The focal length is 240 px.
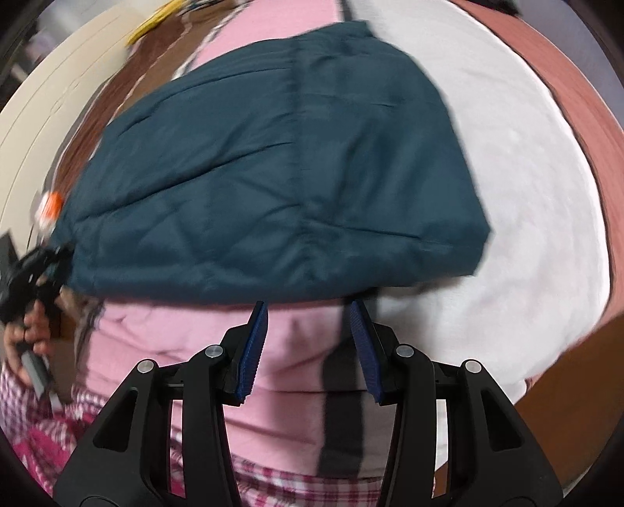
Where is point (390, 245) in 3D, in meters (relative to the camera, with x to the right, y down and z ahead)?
(0.043, -0.001, 0.124)

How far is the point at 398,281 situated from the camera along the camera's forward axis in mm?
136

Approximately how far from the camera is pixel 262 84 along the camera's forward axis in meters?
0.156

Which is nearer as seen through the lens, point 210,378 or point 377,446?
point 210,378

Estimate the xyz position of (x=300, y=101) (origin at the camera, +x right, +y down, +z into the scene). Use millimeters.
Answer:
(-7, -109, 153)

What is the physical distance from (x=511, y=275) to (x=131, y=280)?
32.3 centimetres

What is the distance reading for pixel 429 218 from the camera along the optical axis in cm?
11.7

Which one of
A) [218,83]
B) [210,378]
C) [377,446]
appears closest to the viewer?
[210,378]

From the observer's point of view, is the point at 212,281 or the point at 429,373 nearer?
the point at 429,373

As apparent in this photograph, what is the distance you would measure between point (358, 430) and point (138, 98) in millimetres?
724

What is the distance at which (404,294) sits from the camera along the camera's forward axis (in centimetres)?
15.4

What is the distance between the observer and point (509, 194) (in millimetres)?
149

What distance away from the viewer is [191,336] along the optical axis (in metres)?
0.180

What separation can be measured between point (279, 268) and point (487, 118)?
250 mm

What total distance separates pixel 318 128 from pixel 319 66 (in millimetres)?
84

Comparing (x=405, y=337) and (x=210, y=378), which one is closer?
(x=210, y=378)

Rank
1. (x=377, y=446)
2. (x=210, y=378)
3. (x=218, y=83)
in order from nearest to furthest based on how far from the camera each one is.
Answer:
(x=210, y=378) < (x=377, y=446) < (x=218, y=83)

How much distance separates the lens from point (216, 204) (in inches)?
5.90

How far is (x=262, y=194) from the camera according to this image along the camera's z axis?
0.478 ft

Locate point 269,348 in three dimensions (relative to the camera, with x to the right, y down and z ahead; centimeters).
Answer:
(-3.2, 7.7, 17.0)

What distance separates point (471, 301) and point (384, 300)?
65 mm

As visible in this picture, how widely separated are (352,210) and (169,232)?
0.442 feet

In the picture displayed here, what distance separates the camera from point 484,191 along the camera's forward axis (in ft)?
0.519
